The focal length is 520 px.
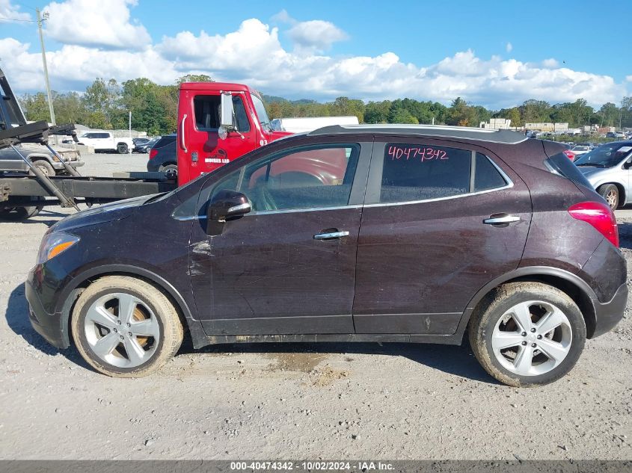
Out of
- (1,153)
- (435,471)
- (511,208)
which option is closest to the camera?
(435,471)

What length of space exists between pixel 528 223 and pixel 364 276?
45.7 inches

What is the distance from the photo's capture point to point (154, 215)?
3.76 m

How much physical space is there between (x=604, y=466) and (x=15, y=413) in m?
3.61

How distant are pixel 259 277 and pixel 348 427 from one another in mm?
1164

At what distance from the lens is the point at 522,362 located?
3.67 m

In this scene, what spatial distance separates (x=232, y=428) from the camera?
10.7 feet

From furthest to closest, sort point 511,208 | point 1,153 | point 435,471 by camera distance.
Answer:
1. point 1,153
2. point 511,208
3. point 435,471

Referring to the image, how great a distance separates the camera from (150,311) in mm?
3762

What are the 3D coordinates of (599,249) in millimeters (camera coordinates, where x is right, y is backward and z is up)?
(1931, -3537, -87)

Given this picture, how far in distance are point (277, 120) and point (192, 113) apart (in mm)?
3727

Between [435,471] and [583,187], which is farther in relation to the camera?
[583,187]

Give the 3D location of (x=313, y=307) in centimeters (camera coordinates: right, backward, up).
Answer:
(-2, -370, -51)

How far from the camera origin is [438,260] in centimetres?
358

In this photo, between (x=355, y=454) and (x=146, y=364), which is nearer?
(x=355, y=454)

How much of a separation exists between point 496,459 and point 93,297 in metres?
2.87

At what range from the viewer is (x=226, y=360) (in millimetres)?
4207

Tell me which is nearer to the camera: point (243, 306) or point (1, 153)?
point (243, 306)

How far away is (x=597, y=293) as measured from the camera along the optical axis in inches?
141

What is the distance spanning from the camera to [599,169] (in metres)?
11.9

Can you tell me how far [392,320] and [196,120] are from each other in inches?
218

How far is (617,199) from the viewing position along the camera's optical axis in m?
11.8

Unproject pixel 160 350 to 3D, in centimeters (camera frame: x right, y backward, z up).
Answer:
(-114, -381, -84)
